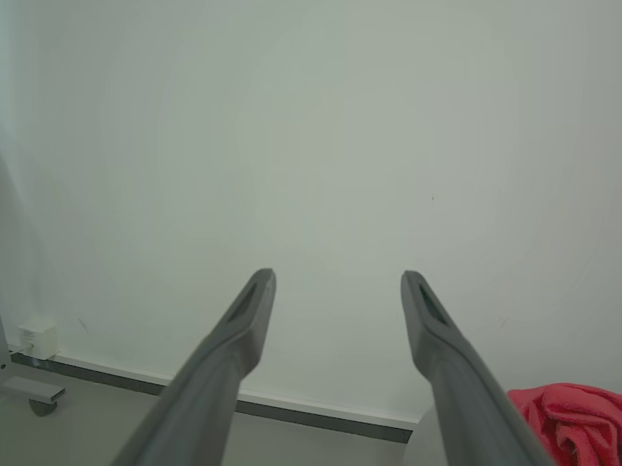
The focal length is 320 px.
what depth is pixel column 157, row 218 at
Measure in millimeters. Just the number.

796

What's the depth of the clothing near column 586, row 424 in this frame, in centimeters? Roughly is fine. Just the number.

24

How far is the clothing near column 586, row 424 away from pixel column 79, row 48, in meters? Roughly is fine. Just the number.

1.08

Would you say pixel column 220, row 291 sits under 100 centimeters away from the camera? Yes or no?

yes

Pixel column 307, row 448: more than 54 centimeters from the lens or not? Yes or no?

yes

